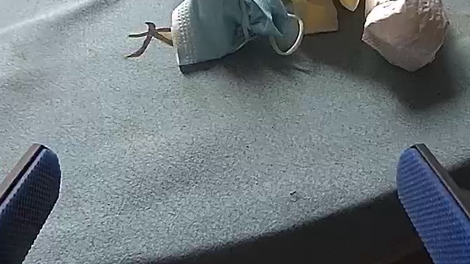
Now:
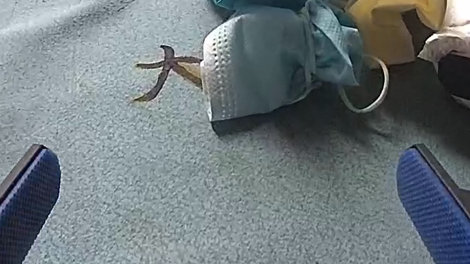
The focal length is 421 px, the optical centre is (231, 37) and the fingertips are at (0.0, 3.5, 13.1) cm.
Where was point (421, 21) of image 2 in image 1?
[341, 3]
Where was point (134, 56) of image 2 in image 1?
[127, 30]
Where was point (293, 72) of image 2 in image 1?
[234, 29]
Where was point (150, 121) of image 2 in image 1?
[138, 68]
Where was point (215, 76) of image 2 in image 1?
[180, 34]
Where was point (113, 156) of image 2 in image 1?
[112, 90]
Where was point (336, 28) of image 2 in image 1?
out of view
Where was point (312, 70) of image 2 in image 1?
[247, 26]
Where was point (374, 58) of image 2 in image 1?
[296, 18]
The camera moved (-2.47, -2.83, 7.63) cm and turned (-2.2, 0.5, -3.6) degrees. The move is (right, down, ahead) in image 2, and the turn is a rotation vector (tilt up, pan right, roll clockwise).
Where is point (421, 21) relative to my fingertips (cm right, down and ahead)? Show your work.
Match in image 1: (341, 3)
Lens distortion: too large to triangulate
Estimated depth ≈ 17.3 cm
Right of the camera ≈ 8.4 cm
Down from the camera ≈ -0.7 cm
Offset = (right, down, depth) - fingertips = (8.4, -0.7, 17.3) - (0.0, 3.5, 13.1) = (8.4, -4.2, 4.2) cm
Would closing now pinch that exact spot? no
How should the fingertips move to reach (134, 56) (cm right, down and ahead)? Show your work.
Match in image 1: (127, 30)
Lens distortion: small
Without the rotation = (127, 30) rotated by (2.2, -0.5, 3.6) degrees = (124, 7)
Parallax in y = 7 - 56 = -49 px
Pixels from centre = 7 - 37 = -30 px
Depth = (focal length × move down - pixels from centre × move ahead) / parallax = (421 × (-2.83) - (-30) × 7.63) / (-49) = (-1191.43 - (-228.9)) / (-49) = -962.53 / (-49) = 19.6 cm
Right of the camera = (x - centre x) × depth / focal length = (134 - 231) × 19.6 / 421 = -4.5 cm
Down from the camera = (y - centre y) × depth / focal length = (56 - 37) × 19.6 / 421 = 0.9 cm
Offset = (right, down, depth) - fingertips = (-4.5, 0.9, 19.6) - (0.0, 3.5, 13.1) = (-4.5, -2.6, 6.5) cm
Would closing now pinch that exact spot? no
